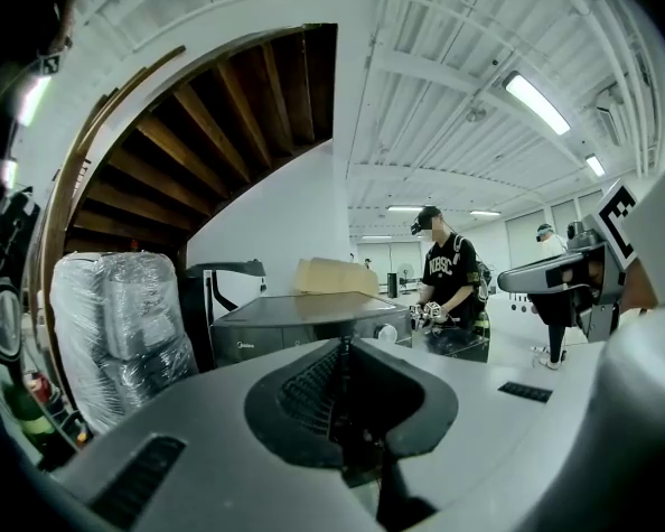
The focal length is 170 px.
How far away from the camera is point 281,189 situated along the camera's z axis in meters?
1.628

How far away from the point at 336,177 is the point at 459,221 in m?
4.321

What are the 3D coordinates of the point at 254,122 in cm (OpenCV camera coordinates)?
(-63.5, -112.7, 102.7)

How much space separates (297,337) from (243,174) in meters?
1.608

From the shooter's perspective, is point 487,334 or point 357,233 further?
point 357,233

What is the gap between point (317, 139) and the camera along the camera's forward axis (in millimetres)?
1577

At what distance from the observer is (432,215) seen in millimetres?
1030

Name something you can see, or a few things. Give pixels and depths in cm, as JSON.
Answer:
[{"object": "machine", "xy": [283, 322], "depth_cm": 43.6}]

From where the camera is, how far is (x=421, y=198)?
3.474 m

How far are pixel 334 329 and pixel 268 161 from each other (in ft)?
5.562

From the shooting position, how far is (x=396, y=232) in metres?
5.109

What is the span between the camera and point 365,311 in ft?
1.651

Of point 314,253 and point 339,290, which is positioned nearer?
point 339,290

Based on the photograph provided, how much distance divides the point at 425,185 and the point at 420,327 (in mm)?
3018

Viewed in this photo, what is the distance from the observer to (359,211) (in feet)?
13.867

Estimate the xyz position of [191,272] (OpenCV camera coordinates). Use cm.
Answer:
(-104.3, 6.0, 106.6)

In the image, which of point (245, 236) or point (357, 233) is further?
point (357, 233)

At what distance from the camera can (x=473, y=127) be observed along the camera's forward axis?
49.76 inches
